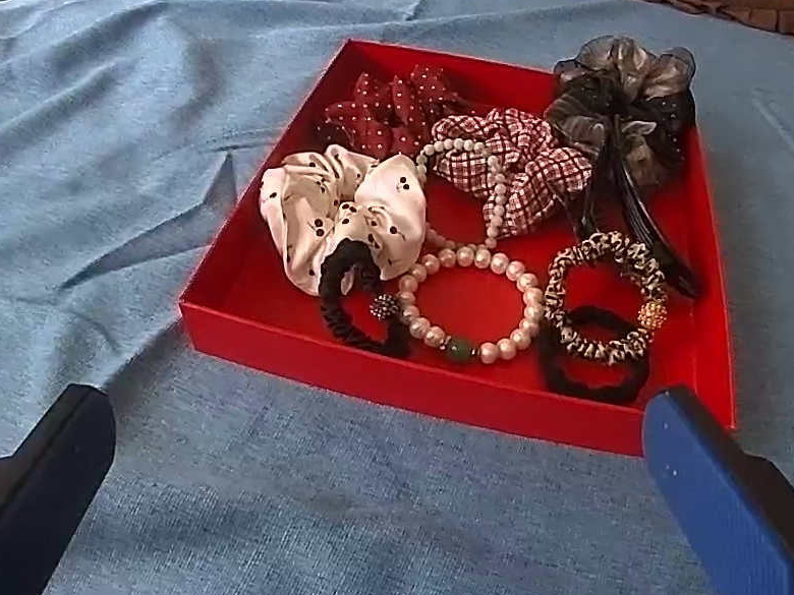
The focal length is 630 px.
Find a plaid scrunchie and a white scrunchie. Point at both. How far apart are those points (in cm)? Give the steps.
Plaid scrunchie: at (547, 175), depth ≈ 31.6 cm
White scrunchie: at (326, 198), depth ≈ 30.5 cm
Gap across the image ≈ 11.3 cm
Depth gap = 31.6 - 30.5 = 1.1 cm
Distance = sqrt(gap across the image^2 + depth gap^2) = sqrt(11.3^2 + 1.1^2) = 11.4 cm
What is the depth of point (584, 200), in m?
0.303
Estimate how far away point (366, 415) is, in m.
0.253
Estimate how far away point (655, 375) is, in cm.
26.4
